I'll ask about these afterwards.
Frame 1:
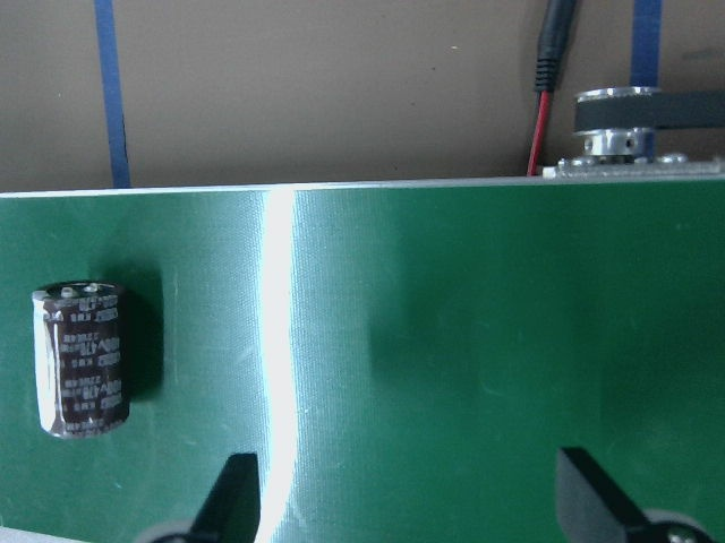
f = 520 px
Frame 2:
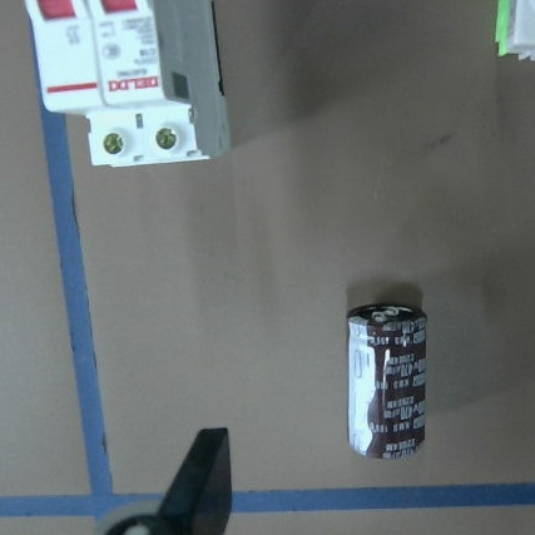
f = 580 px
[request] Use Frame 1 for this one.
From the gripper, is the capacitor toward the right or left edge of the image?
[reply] Left.
